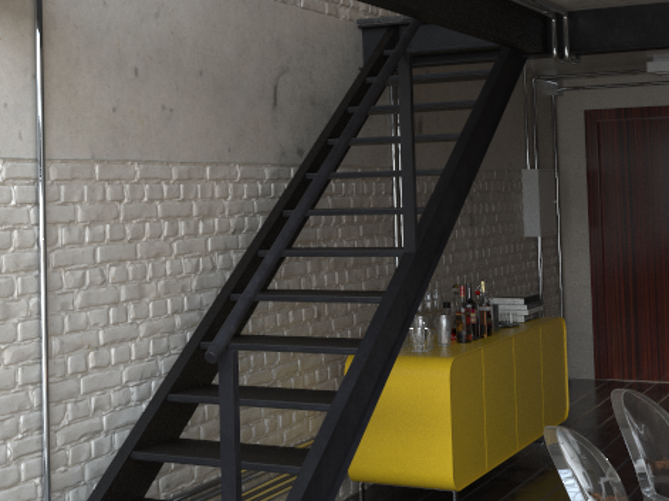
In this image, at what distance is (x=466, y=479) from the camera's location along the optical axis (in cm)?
638

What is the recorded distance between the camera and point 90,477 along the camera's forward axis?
4598 mm

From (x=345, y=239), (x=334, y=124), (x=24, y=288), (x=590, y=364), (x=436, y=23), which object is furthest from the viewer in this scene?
(x=590, y=364)

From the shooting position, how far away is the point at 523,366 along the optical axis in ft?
24.0

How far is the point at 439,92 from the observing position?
803cm

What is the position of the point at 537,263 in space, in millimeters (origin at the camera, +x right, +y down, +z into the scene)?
(1577, 89, 10017)

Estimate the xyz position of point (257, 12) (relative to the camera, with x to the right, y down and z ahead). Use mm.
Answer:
(-355, -1110, 5775)

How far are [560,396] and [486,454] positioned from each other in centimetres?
149

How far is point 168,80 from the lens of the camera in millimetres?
5064

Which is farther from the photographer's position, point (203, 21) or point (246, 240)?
point (246, 240)

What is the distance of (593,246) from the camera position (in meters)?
10.6

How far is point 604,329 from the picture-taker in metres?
10.6

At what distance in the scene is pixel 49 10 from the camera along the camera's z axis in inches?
171

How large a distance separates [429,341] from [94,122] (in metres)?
2.52

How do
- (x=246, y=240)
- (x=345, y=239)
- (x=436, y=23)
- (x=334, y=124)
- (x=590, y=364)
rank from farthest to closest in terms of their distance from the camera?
(x=590, y=364)
(x=345, y=239)
(x=334, y=124)
(x=246, y=240)
(x=436, y=23)

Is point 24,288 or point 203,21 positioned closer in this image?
point 24,288

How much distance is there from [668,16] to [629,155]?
432 cm

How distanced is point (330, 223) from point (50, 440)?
2465mm

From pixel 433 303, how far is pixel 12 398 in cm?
340

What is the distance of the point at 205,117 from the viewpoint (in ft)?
17.5

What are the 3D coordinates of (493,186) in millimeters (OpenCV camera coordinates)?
(1124, -460, 9028)

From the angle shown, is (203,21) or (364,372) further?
(203,21)

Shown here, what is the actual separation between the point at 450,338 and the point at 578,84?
4.35 meters
